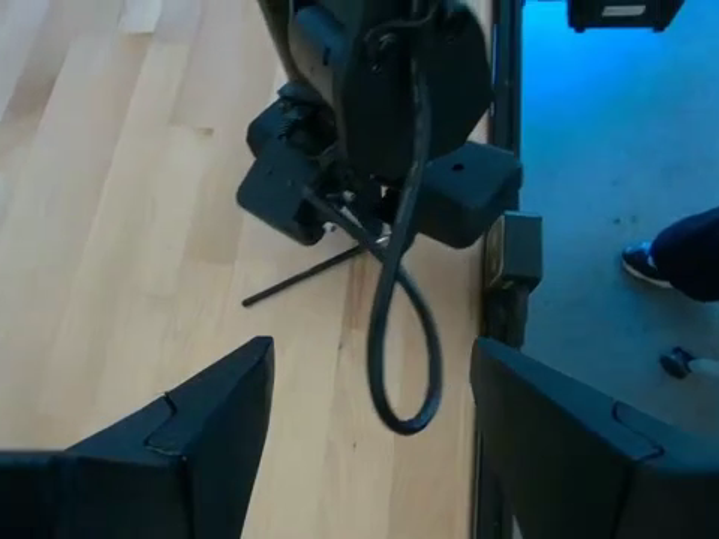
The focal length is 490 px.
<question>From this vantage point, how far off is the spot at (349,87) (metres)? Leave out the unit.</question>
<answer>0.185</answer>
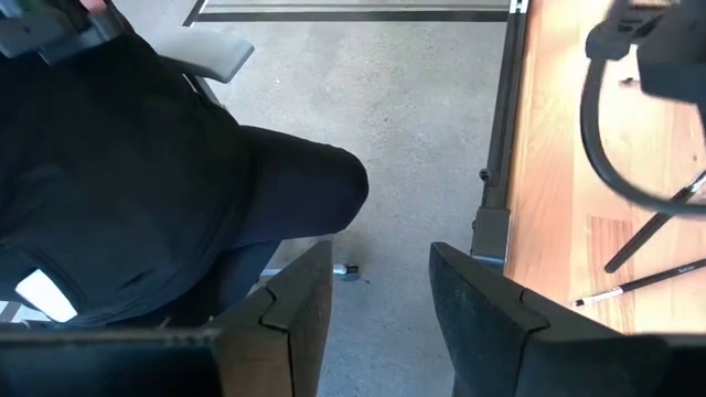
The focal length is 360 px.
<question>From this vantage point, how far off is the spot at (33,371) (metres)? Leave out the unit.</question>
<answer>0.034</answer>
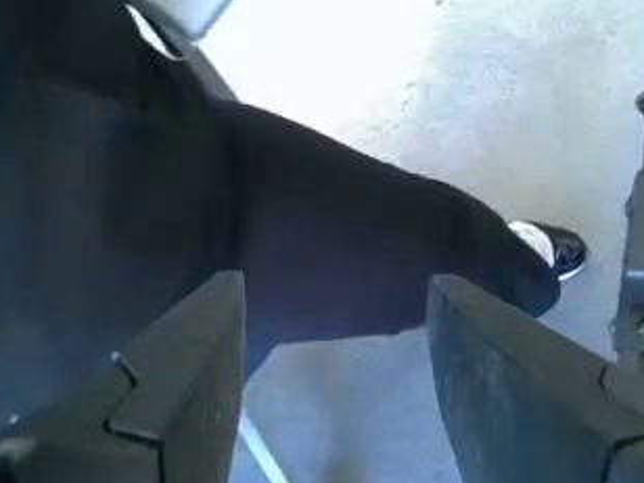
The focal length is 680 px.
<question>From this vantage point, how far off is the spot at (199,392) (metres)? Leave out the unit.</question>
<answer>0.073</answer>
